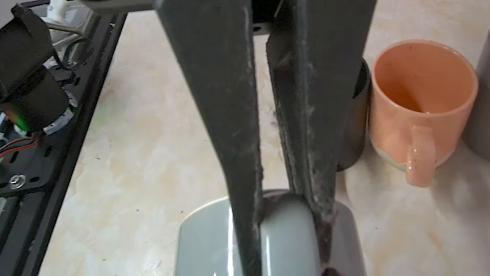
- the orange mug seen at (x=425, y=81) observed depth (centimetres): 34.5
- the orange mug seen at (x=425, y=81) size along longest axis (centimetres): 11.5
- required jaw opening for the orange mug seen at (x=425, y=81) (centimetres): 7.8
